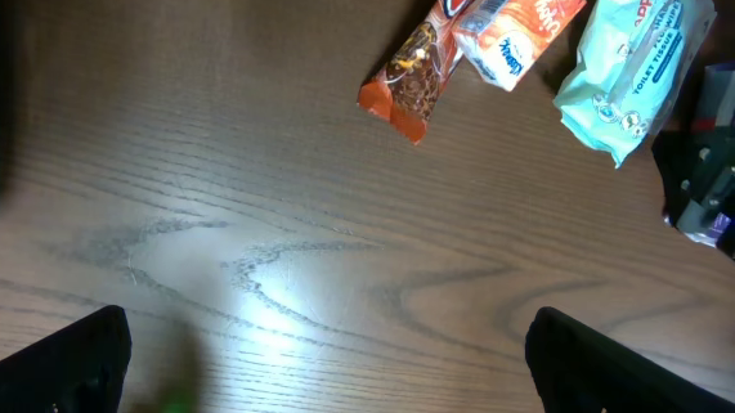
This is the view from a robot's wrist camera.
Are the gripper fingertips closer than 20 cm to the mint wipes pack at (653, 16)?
no
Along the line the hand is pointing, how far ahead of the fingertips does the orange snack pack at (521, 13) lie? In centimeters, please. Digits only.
18.4
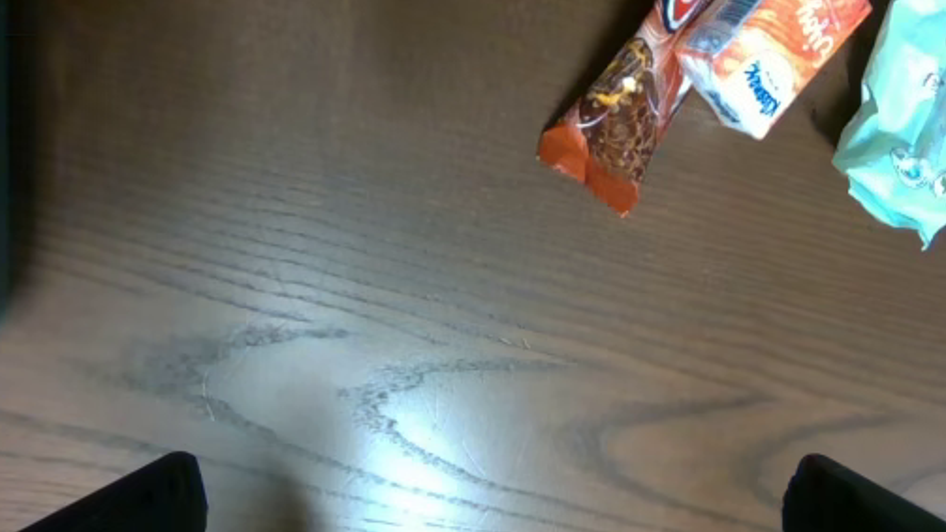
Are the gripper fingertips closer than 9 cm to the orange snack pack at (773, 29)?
no
